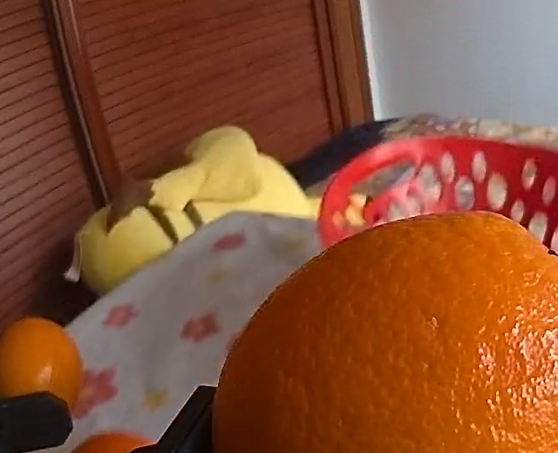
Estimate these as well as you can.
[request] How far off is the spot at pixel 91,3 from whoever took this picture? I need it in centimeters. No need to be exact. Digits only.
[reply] 87
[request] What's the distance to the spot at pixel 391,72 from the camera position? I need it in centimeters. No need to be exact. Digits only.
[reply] 238
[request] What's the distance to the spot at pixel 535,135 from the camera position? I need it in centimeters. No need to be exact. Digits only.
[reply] 129
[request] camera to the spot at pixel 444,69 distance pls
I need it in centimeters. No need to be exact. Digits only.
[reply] 220
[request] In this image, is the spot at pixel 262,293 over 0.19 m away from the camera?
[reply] yes
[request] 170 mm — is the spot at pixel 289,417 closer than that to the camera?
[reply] yes
